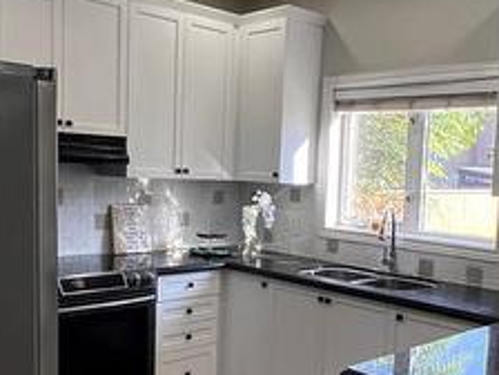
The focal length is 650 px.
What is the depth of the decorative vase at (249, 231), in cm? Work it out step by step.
Edge pixels: (249, 204), (252, 256)
Physical size ≈ 34.2 cm
Apparent size = √((252 - 249)² + (256 - 204)²) = 52 px
Depth = focal length × physical size / apparent size = 650 × 34.2 / 52 = 427.5 cm
